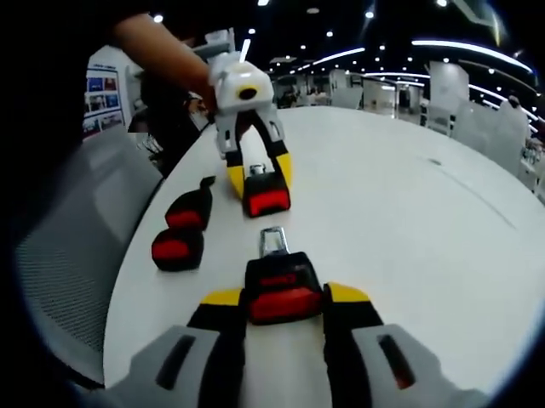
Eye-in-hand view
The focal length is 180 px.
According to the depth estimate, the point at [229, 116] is 0.224 m from the camera.
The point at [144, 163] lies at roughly 0.325 m from the camera.
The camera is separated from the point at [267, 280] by 0.106 m.
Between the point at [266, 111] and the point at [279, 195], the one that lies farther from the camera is the point at [266, 111].
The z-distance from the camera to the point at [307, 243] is 0.166 m.
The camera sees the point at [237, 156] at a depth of 0.226 m.
